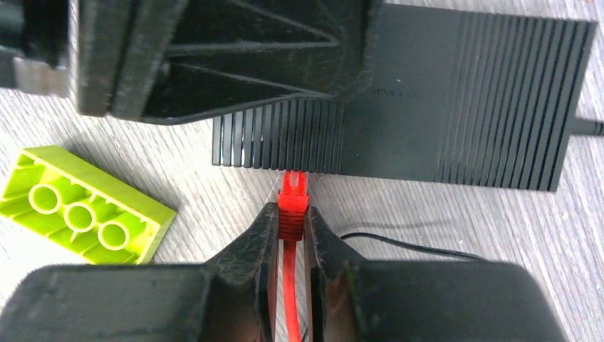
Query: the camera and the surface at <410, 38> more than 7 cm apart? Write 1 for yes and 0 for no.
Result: 1
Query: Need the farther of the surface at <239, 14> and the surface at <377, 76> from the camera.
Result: surface at <377, 76>
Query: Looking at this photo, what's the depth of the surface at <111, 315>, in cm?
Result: 3.1
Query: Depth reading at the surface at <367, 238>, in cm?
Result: 15.4
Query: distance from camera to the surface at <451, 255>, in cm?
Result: 15.5
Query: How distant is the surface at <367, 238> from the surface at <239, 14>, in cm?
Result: 12.2
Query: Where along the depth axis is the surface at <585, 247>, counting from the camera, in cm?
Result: 15.5
